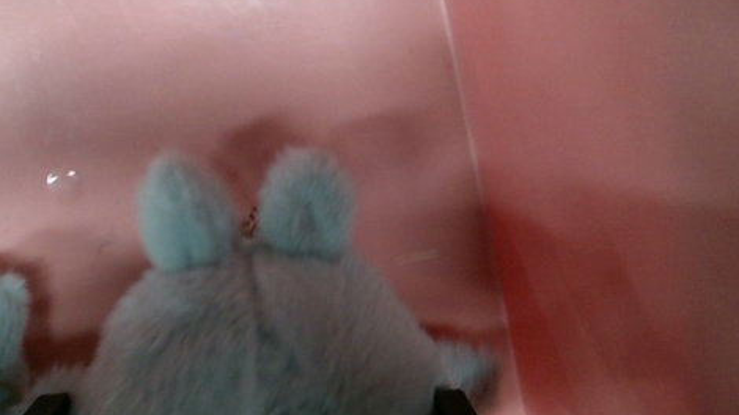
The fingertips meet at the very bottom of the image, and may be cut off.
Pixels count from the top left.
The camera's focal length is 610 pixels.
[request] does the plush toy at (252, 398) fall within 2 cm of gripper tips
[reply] no
